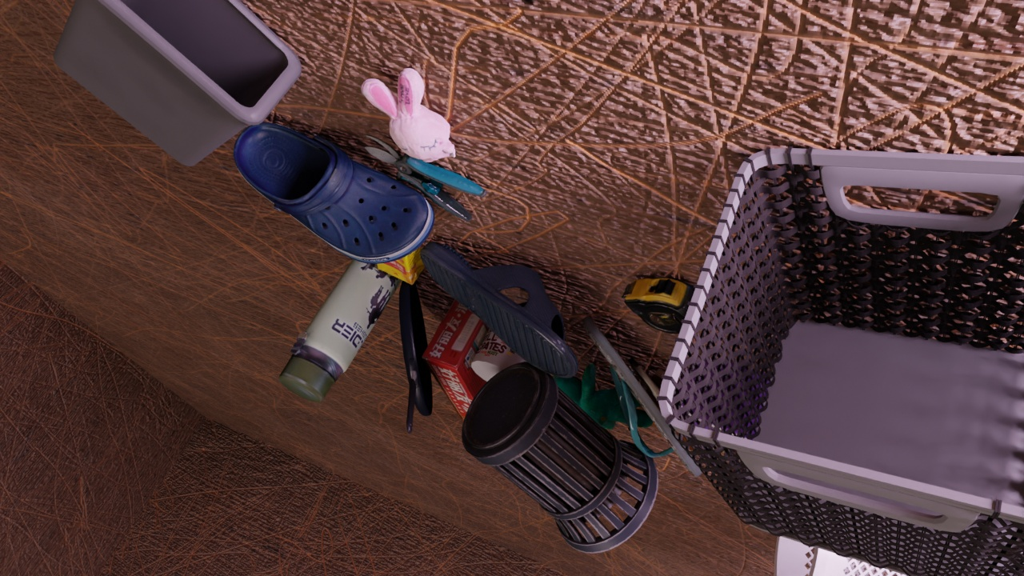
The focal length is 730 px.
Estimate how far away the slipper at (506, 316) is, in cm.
90.7
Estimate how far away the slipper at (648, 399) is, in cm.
95.8
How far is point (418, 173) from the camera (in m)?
0.80
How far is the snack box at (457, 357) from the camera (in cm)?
110.9
